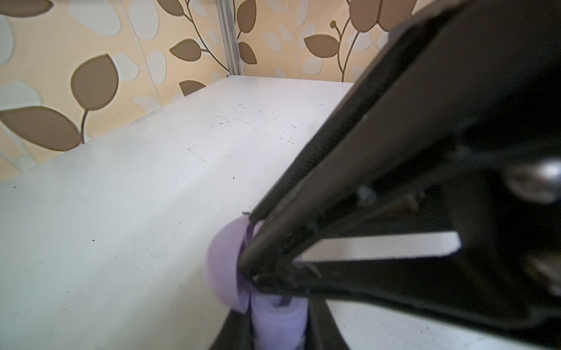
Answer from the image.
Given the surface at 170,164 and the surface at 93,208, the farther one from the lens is the surface at 170,164.
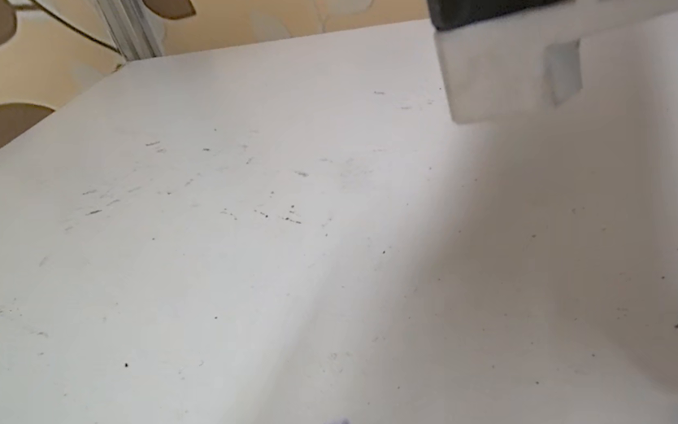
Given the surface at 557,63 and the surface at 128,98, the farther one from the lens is the surface at 128,98.
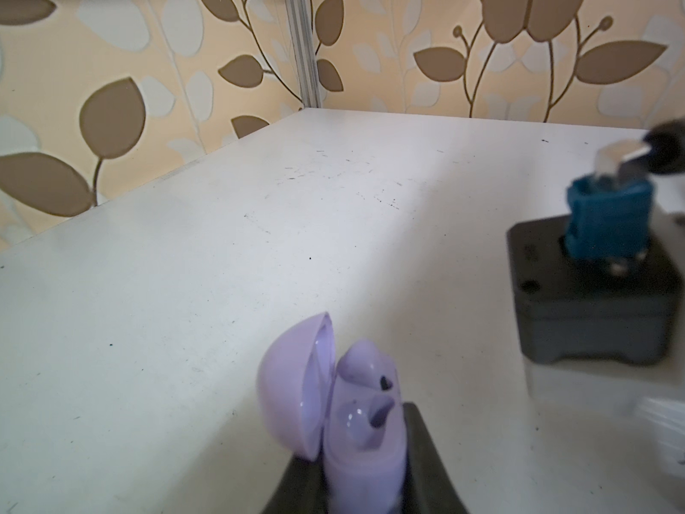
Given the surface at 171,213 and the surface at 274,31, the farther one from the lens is the surface at 274,31.
